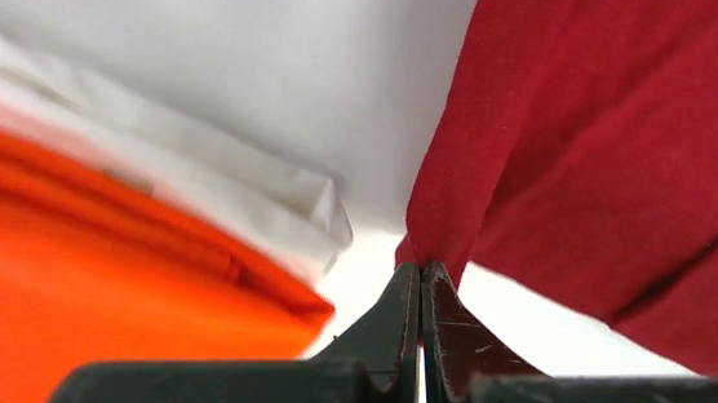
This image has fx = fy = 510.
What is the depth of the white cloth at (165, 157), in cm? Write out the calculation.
True size ~ 3.2 cm
Edges: (148, 193), (186, 117)
Apparent size = sqrt((186 - 148)**2 + (193 - 117)**2) = 85 px
Distance from the camera = focal length * true size / apparent size = 510 * 3.2 / 85 = 19.2 cm
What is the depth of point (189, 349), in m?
0.203
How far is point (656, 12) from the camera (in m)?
0.170
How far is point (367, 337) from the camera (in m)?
0.089
